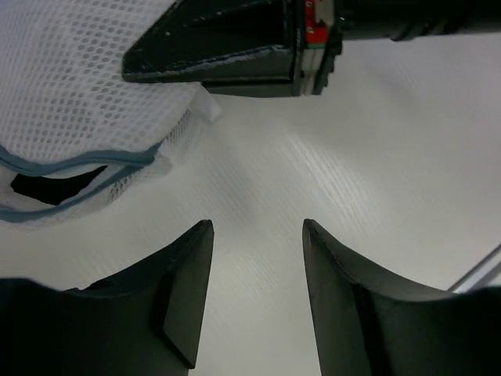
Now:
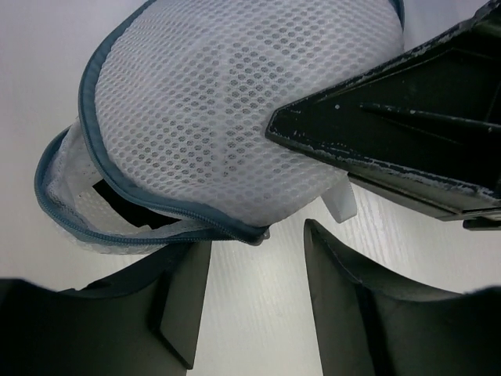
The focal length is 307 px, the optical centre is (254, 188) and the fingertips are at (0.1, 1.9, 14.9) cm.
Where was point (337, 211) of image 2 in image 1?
[208, 119]
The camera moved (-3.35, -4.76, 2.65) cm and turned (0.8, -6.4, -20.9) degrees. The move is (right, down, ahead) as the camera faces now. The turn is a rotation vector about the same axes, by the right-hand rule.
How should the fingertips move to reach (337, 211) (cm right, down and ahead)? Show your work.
Match in image 1: (208, 119)
Lens distortion: small
With the camera's turn undone = (208, 119) rotated by (-0.8, 6.4, 20.9) degrees = (268, 118)
Parallax in y = 118 - 211 = -93 px
Pixels from centre = 118 - 188 = -70 px
Depth = (focal length × move down - pixels from centre × move ahead) / parallax = (307 × (-4.76) - (-70) × 2.65) / (-93) = (-1461.32 - (-185.5)) / (-93) = -1275.82 / (-93) = 13.7 cm
Right of the camera = (x - centre x) × depth / focal length = (337 - 254) × 13.7 / 307 = 3.7 cm
Down from the camera = (y - centre y) × depth / focal length = (211 - 188) × 13.7 / 307 = 1.0 cm
From the fingertips = (right, down, depth) - fingertips = (3.7, 1.0, 13.7) - (0.1, 1.9, 14.9) = (3.6, -0.9, -1.2) cm
Would the fingertips close on that exact spot? maybe
